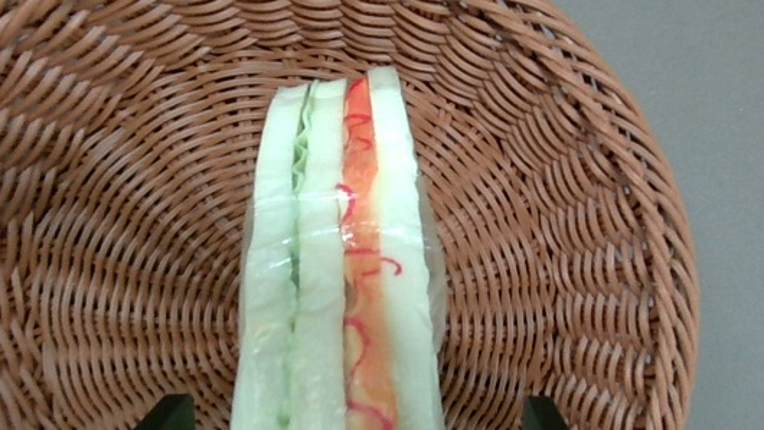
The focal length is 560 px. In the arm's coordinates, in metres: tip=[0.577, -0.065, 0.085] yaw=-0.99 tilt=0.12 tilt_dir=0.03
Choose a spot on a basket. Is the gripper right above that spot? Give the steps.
Basket: at (573, 205)
Going straight down, the gripper lands at: (363, 405)
Error right in the image ~ 0.081 m
Error up in the image ~ 0.057 m
Image right, in the arm's axes = (cos(yaw), sin(yaw)) = (cos(-0.99), sin(-0.99)) = (0.549, -0.836)
Image up, in the arm's axes = (-sin(yaw), cos(yaw)) = (0.836, 0.549)
Move = error right * image right + error up * image up = 0.081 * (0.549, -0.836) + 0.057 * (0.836, 0.549) = (0.092, -0.036) m
Goal = tip + move = (0.577, -0.065) + (0.092, -0.036) = (0.669, -0.101) m
Distance to move = sqrt(0.092**2 + (-0.036)**2) = 0.099 m
Lined up (within 0.02 m)? 0.099 >= 0.02, so no
